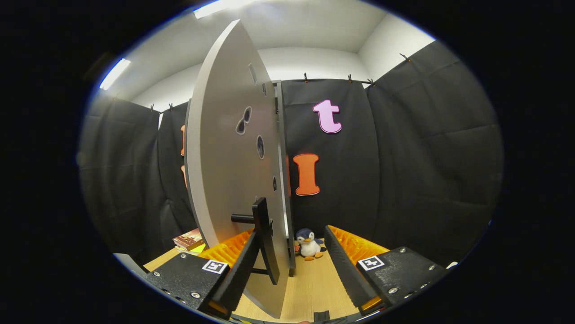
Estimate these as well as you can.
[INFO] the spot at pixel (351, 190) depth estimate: 89.4 centimeters
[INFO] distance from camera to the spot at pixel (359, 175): 88.9 centimeters
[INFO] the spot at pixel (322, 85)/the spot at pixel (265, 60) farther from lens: The spot at pixel (265, 60)
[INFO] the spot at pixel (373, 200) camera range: 87.1 centimeters
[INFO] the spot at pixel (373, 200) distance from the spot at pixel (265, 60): 186.5 centimeters
